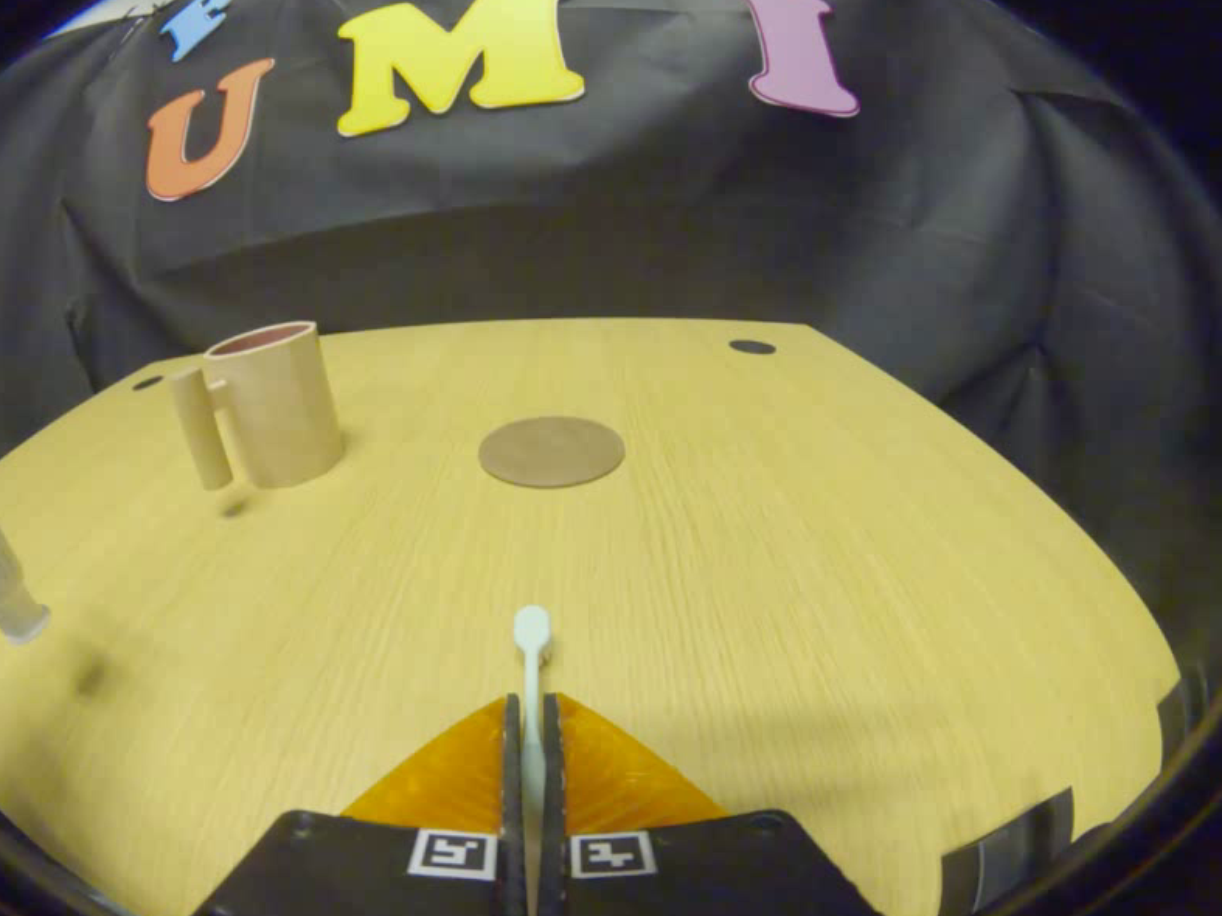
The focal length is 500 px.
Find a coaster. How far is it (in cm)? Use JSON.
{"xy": [551, 452], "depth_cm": 31.0}
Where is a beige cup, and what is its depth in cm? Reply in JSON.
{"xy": [272, 402], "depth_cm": 25.9}
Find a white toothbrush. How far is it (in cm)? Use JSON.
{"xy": [531, 655], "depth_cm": 16.1}
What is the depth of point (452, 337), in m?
0.589
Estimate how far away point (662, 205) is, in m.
0.530
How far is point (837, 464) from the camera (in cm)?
27.8
